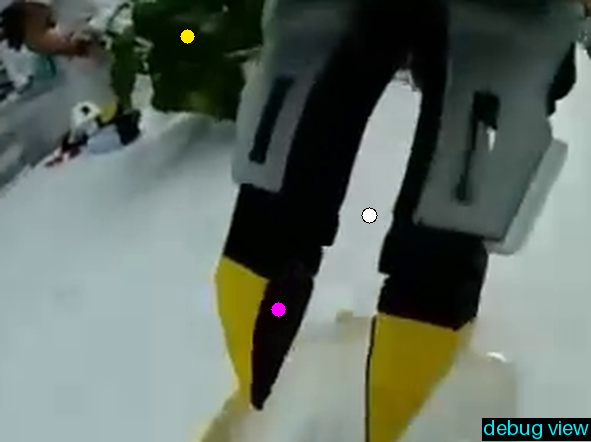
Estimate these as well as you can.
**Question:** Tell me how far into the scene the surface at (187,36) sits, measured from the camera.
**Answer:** 20.3 inches

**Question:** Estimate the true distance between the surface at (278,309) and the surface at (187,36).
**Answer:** 18.9 inches

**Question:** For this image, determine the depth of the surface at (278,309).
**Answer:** 5.5 inches

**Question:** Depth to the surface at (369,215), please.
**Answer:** 15.6 inches

